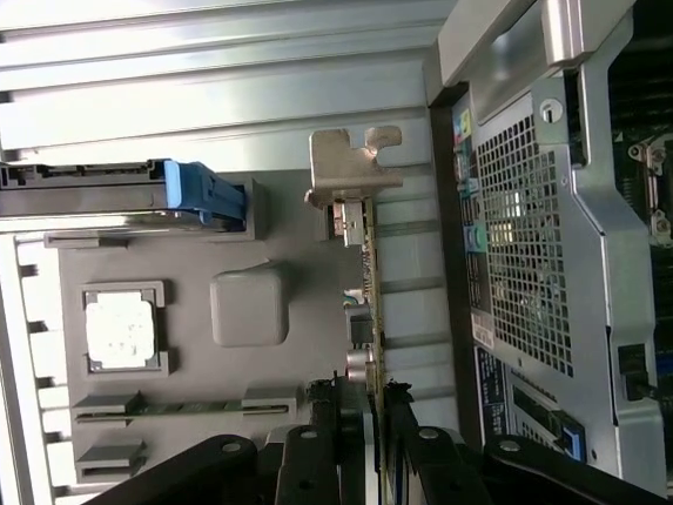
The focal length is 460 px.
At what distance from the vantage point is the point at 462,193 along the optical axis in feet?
0.985

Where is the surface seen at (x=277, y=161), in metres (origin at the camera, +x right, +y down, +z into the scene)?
(-0.040, -0.063, 0.321)

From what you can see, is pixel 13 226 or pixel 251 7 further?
pixel 251 7

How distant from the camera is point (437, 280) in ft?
1.065

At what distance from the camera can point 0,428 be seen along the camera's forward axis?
12.65 inches

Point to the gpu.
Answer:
(370, 282)

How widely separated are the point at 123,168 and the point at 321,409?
0.110 meters

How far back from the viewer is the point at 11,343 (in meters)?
0.321

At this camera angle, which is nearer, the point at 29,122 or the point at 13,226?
the point at 13,226

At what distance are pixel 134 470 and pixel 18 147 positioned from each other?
0.235 m

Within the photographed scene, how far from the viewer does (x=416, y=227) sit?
324mm

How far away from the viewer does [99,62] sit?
0.317 metres

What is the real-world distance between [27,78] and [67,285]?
0.146 metres

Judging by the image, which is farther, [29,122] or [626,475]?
[29,122]

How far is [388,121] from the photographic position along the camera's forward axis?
320mm

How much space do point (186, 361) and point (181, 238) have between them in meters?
0.085

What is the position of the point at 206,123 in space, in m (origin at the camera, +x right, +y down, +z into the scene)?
(-0.090, -0.088, 0.319)

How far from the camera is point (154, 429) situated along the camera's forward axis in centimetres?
31.8
